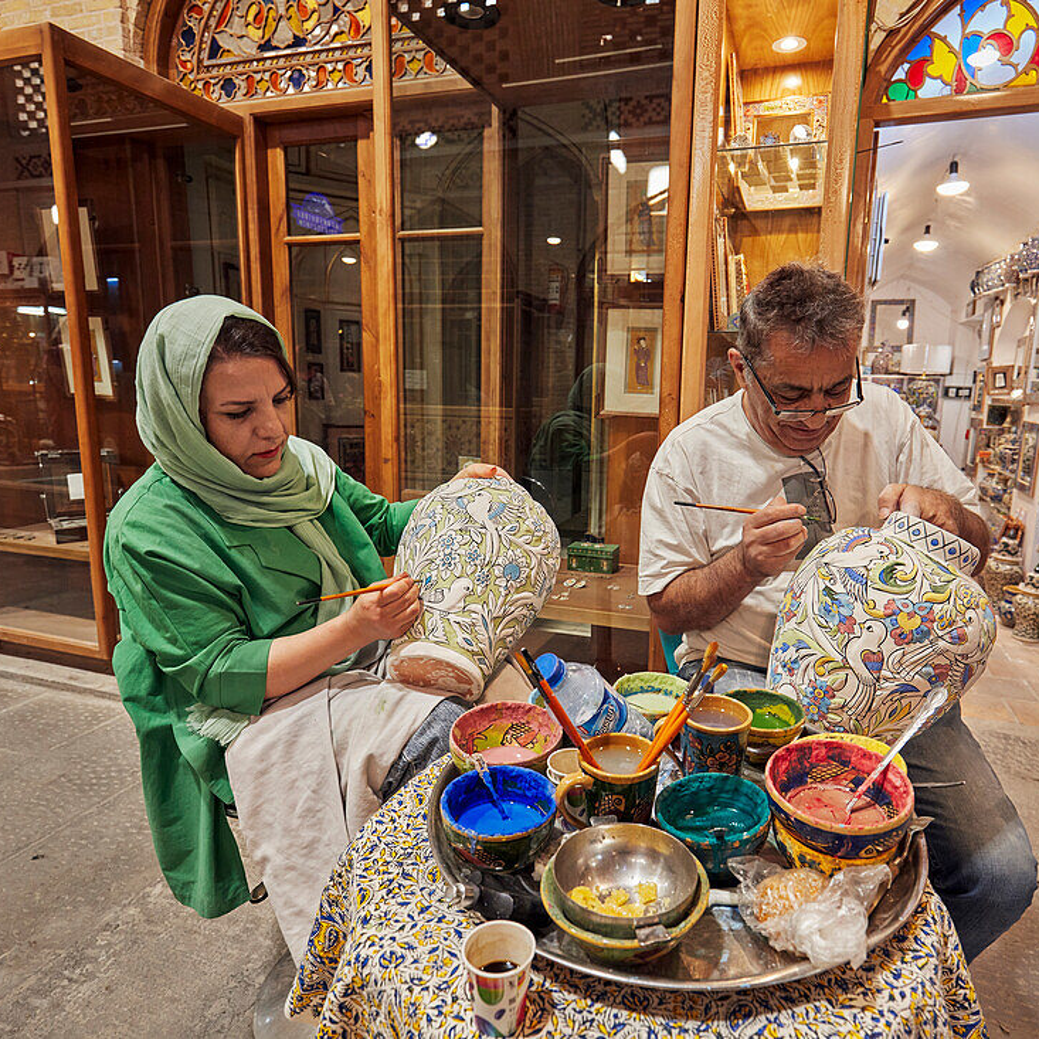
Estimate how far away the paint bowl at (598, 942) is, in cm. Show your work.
Edge pixels: (540, 890), (708, 904)
True size across the line of sight ≈ 18.0 cm
Apparent size = √((708 - 540)² + (904 - 890)²) = 169 px
Focal length ≈ 700 px
Distance = focal length × true size / apparent size = 700 × 18.0 / 169 = 74.6 cm
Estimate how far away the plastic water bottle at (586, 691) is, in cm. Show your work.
Edge pixels: (551, 653), (604, 732)
True size across the line of sight ≈ 17.0 cm
Apparent size = √((604 - 551)² + (732 - 653)²) = 95 px
Distance = focal length × true size / apparent size = 700 × 17.0 / 95 = 125.3 cm
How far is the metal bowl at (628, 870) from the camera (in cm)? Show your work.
Edge pixels: (551, 874), (705, 874)
True size across the line of sight ≈ 18.9 cm
Apparent size = 705 - 551 = 154 px
Distance = focal length × true size / apparent size = 700 × 18.9 / 154 = 85.9 cm
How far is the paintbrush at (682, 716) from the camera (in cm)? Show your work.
Edge pixels: (718, 663), (637, 769)
True size across the line of sight ≈ 18.9 cm
Apparent size = √((718 - 637)² + (769 - 663)²) = 133 px
Distance = focal length × true size / apparent size = 700 × 18.9 / 133 = 99.5 cm
